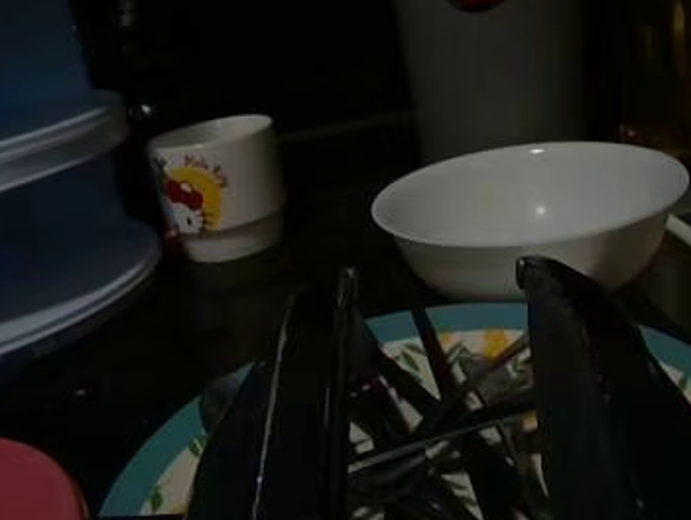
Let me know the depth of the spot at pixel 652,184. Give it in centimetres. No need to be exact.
40 cm
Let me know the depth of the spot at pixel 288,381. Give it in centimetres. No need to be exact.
8 cm
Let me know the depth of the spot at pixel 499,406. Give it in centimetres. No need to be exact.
27 cm
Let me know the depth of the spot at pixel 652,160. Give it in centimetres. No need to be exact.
41 cm
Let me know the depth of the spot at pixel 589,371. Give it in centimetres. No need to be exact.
8 cm
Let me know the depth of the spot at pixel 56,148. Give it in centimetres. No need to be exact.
43 cm
